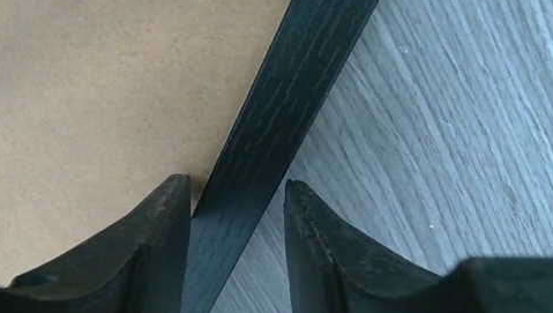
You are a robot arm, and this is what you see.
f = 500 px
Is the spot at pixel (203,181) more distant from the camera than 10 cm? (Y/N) Y.
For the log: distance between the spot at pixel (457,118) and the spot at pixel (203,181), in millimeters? Around 78 mm, point to point.
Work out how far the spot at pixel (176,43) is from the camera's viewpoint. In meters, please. 0.136 m or so.
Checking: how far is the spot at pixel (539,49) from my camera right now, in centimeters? I'd say 13.6 cm.
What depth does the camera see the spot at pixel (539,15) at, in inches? Looks like 5.2 in.
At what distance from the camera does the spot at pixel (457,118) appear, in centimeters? Close to 14.8 cm.
